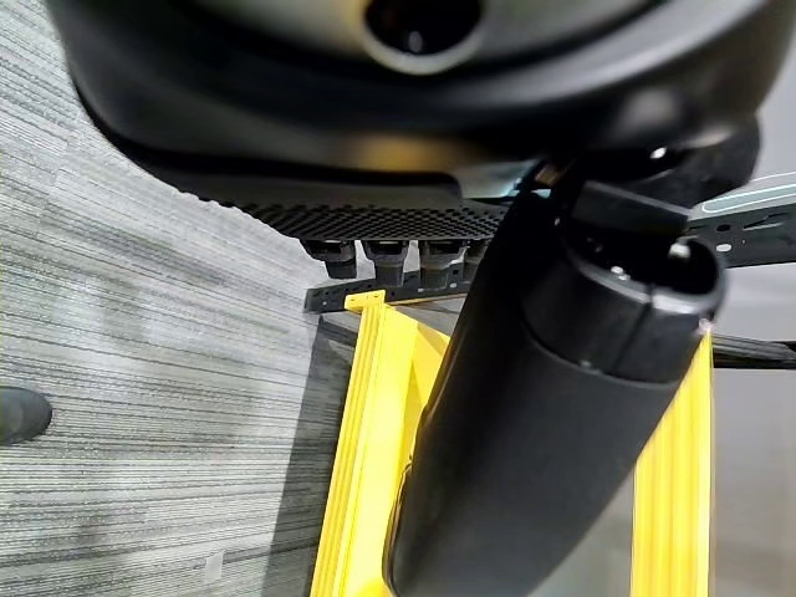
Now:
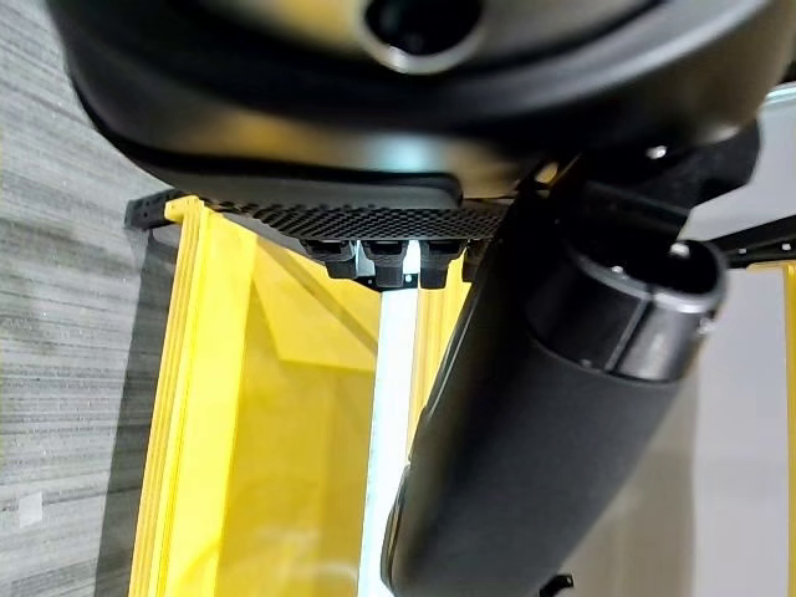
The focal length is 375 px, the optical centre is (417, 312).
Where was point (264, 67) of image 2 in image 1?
on the gripper
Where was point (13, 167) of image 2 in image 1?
[232, 267]
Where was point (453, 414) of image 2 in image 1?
on the gripper
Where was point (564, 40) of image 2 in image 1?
on the gripper
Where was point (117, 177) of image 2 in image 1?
[301, 269]
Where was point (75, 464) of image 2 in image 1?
[250, 525]
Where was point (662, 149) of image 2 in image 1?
on the gripper
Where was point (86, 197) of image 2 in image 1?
[279, 288]
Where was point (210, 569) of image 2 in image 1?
out of view
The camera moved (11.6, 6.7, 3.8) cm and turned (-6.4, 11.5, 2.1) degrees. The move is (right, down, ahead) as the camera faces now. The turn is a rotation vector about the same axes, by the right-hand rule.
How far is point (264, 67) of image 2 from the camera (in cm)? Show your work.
Match in image 1: it moves with the camera, so can't triangulate
Depth by eye ≈ 4.7 cm
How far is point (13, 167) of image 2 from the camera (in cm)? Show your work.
Match in image 1: (232, 267)
Lens distortion: too large to triangulate
Depth by eye ≈ 46.4 cm
